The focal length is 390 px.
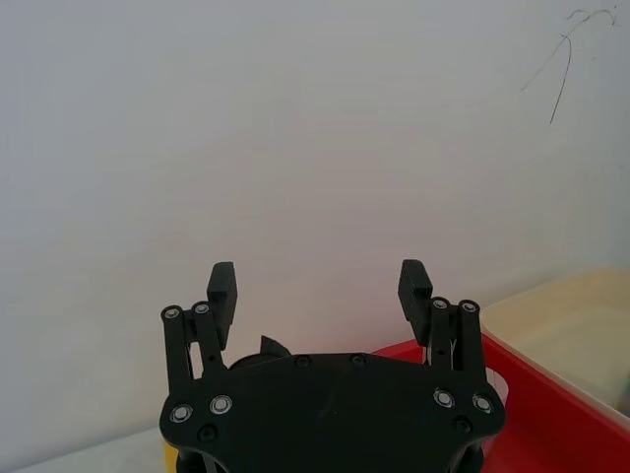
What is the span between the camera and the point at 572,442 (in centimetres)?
34.4

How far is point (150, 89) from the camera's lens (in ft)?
1.01

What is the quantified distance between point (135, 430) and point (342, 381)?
1.263ft

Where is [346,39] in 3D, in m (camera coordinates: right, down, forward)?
(0.031, -0.183, 0.357)

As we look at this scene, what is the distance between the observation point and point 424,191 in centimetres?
46.0

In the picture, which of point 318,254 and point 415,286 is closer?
point 415,286

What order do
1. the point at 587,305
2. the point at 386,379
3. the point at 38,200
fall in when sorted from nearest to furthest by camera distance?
1. the point at 386,379
2. the point at 38,200
3. the point at 587,305

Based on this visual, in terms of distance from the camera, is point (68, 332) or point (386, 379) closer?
point (386, 379)

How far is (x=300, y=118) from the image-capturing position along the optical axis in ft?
1.20

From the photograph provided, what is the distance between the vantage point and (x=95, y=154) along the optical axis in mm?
302

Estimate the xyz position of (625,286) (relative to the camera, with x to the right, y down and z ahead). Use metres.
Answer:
(0.500, 0.077, 0.615)

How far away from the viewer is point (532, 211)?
1.802ft

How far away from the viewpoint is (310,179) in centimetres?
38.7

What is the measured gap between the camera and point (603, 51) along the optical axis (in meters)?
0.49

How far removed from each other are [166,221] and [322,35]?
0.21m

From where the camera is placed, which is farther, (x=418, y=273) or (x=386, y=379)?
(x=418, y=273)

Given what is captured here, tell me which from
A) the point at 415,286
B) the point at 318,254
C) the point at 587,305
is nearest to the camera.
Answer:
the point at 415,286

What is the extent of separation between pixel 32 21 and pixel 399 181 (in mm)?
349

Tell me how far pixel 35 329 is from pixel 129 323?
7.4 centimetres

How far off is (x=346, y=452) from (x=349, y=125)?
1.104 feet

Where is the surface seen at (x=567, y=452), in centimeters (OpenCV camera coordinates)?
(23.0, 19.5, 34.9)

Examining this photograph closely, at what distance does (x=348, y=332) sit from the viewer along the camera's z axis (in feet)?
1.56

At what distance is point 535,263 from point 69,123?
0.62 meters
